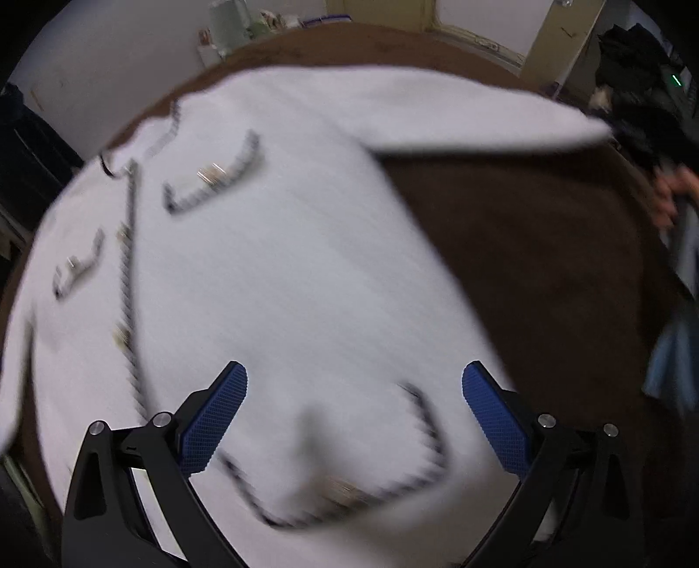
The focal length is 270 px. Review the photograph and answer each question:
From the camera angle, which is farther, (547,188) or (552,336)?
(547,188)

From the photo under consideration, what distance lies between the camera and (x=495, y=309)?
161 millimetres

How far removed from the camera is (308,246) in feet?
0.54

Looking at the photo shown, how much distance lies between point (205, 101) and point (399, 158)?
0.927ft

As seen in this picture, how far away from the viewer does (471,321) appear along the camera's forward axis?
0.15 m

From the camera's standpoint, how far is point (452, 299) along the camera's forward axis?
0.15 meters

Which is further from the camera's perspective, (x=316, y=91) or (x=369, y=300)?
(x=316, y=91)

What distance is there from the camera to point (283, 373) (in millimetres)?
142

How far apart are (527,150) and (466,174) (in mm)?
97

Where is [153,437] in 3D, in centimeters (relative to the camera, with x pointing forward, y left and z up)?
(5.4, 5.9, -4.4)

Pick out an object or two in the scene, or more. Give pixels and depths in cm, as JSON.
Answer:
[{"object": "white fuzzy cardigan", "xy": [271, 279], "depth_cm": 16.1}]

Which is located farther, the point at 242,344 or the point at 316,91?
the point at 316,91

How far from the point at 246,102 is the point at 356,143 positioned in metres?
0.16

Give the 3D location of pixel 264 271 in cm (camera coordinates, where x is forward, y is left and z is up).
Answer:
(16.3, 5.4, 1.2)

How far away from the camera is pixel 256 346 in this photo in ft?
0.49

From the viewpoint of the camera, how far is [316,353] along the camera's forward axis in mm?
145

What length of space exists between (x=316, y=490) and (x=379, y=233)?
6.25 inches

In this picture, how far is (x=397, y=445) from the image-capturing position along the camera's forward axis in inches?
4.90
